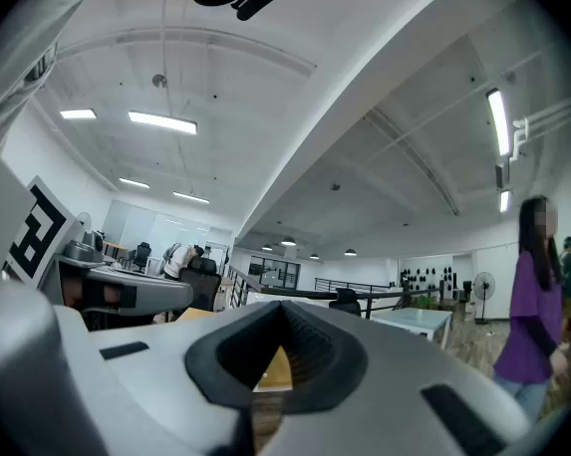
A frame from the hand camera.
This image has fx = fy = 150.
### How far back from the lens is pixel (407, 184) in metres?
2.59m

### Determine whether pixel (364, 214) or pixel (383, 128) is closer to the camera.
Pixel (383, 128)

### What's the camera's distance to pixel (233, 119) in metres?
1.96m

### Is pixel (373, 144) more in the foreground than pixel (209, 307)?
No

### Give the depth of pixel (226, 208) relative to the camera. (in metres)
4.56m

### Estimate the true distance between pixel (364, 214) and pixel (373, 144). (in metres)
2.18m

